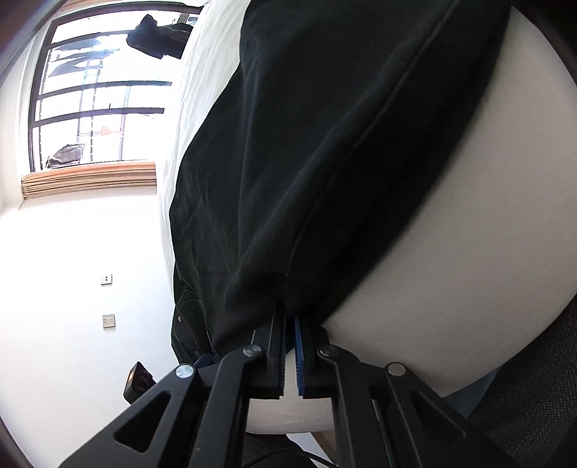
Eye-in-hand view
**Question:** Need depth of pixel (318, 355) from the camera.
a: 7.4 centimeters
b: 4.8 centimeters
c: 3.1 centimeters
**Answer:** a

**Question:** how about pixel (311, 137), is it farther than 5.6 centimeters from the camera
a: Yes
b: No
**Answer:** a

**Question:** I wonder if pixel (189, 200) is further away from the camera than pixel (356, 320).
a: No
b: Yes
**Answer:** b

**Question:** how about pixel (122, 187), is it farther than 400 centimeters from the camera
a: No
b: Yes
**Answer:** a

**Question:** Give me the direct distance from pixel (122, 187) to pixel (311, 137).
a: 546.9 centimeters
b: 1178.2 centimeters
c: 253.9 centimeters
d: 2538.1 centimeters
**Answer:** c

